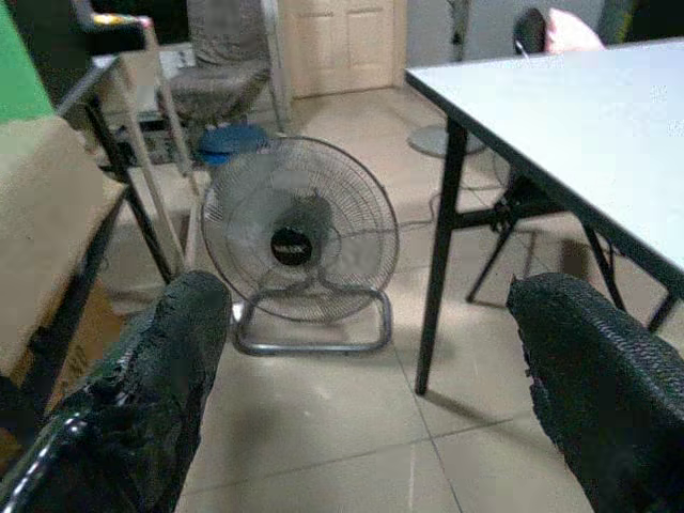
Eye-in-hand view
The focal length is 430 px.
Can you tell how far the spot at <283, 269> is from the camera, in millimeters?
932 millimeters

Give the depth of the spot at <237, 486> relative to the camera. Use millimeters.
837 millimeters

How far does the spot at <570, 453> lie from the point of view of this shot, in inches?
3.1 inches

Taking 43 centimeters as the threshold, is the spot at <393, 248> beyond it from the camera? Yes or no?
yes

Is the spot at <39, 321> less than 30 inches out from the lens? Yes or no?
yes

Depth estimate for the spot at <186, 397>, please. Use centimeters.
7.3 centimeters

